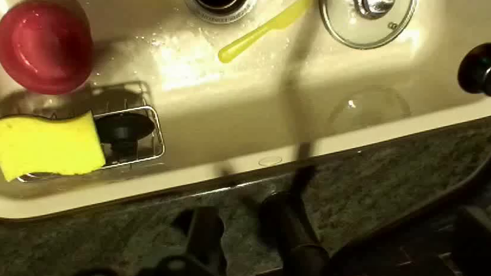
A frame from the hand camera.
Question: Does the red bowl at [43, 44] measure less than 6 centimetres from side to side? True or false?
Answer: false

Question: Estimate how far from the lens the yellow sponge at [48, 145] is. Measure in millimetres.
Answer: 513 millimetres

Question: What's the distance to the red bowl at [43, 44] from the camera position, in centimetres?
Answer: 58.1 centimetres

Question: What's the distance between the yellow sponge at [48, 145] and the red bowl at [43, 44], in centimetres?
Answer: 16.0 centimetres

